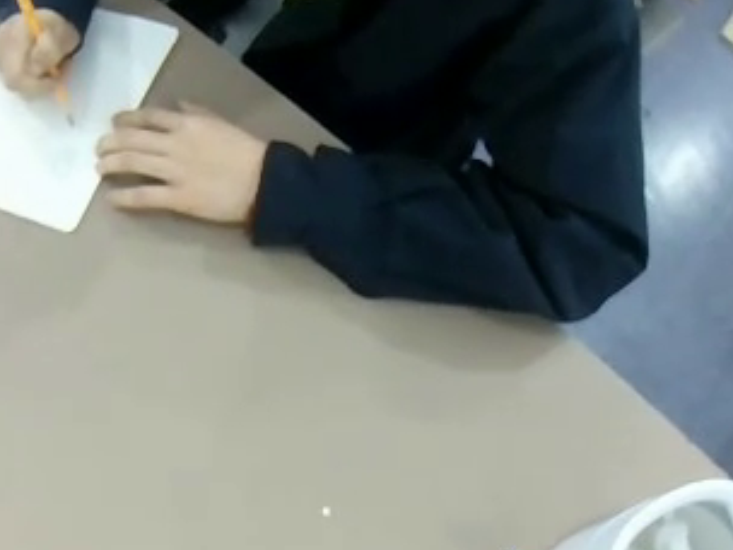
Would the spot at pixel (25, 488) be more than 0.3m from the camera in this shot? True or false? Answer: true
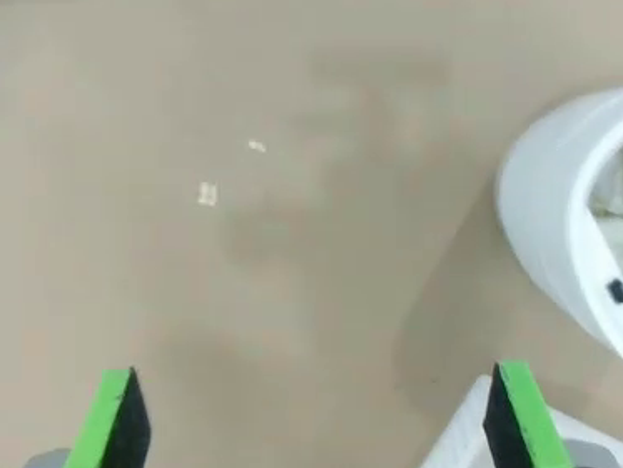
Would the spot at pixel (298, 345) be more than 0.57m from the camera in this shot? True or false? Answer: false
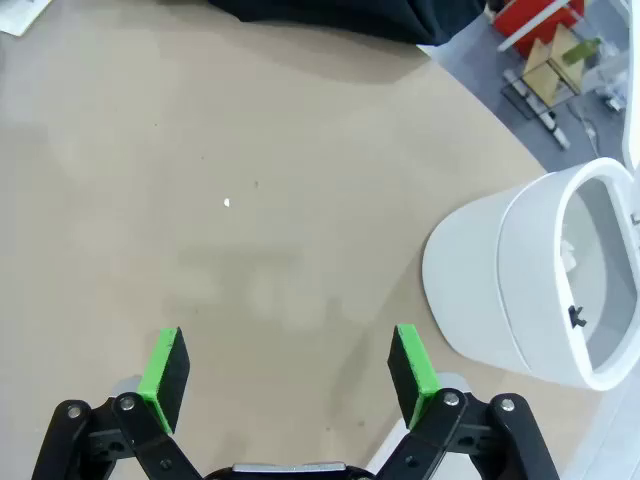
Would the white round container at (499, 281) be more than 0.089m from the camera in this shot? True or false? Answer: true
